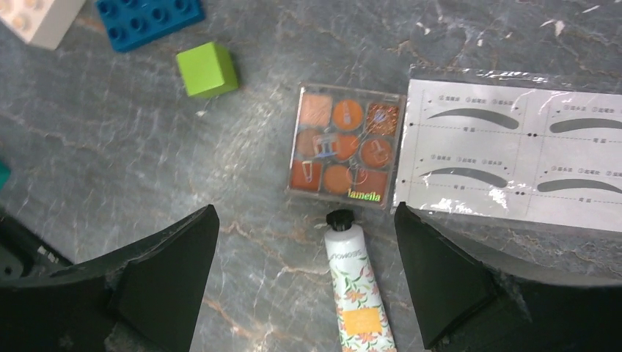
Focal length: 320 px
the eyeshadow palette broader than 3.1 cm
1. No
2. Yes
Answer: 2
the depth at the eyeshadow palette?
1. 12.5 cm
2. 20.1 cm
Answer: 2
